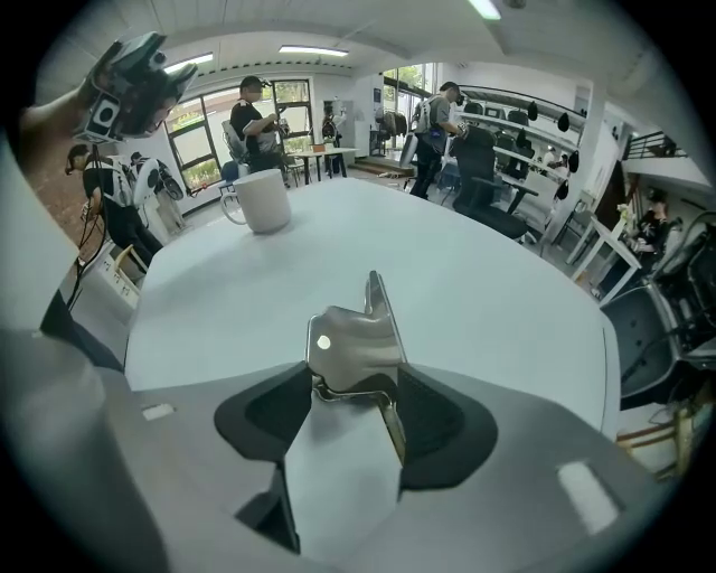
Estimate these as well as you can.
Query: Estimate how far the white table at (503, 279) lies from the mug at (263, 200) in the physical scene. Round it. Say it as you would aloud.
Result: thirty-seven centimetres
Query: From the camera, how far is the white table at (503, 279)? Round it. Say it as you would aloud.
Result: nineteen centimetres
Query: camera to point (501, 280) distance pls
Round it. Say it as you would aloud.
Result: nineteen centimetres
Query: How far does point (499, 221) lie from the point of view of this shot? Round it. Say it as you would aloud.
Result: ninety-eight centimetres
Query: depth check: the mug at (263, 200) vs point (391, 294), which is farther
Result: the mug at (263, 200)
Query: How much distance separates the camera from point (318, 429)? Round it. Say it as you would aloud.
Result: nine centimetres
